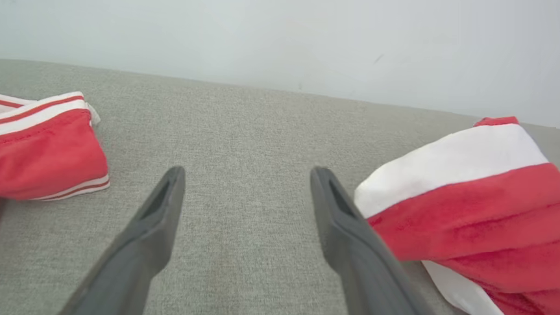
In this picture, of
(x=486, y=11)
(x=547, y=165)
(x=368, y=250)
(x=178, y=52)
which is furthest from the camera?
(x=486, y=11)

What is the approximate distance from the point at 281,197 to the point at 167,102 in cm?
14.9

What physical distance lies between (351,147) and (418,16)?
1.127 feet

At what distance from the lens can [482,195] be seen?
0.185 metres

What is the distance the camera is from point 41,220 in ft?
0.559

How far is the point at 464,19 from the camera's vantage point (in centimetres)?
54.1

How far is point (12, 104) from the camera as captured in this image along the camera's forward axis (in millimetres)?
208

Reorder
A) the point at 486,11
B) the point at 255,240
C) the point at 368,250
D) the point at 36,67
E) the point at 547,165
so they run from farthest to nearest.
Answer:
the point at 486,11, the point at 36,67, the point at 547,165, the point at 255,240, the point at 368,250

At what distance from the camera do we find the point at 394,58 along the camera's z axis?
565 millimetres

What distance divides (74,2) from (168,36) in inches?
5.37

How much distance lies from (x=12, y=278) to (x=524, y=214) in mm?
287

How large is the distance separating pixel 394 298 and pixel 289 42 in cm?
48.9

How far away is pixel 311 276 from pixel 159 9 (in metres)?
0.418

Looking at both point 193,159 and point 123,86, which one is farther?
point 123,86

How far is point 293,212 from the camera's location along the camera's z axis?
22.6 cm

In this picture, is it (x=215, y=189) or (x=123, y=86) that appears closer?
(x=215, y=189)

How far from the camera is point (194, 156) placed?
24.1 centimetres

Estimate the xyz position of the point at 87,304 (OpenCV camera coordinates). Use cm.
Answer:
(-3.7, 2.8, 5.7)

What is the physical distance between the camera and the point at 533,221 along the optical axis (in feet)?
0.654

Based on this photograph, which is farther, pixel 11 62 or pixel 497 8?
pixel 497 8

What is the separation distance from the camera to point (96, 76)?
1.020 feet

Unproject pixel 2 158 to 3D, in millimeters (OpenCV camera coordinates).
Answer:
(-149, 1, 150)

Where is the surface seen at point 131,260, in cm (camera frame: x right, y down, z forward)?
(-3.3, 2.3, 6.7)
